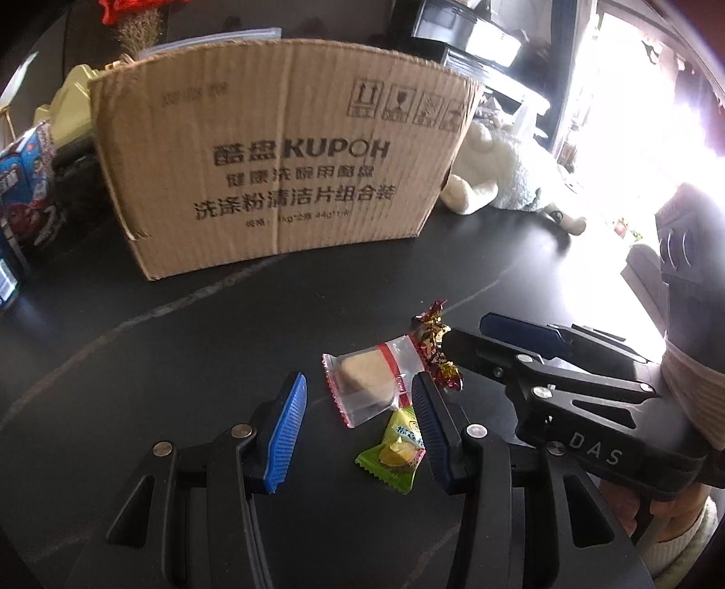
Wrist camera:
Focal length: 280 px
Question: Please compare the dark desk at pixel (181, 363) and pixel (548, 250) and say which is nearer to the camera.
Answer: the dark desk at pixel (181, 363)

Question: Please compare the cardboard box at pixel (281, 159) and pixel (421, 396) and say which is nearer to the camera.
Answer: pixel (421, 396)

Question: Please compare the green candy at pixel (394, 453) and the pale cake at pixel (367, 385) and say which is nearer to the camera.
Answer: the green candy

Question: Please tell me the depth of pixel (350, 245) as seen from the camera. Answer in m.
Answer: 0.221m

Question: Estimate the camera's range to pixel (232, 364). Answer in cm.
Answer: 14.5cm

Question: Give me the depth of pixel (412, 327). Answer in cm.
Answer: 18.5cm

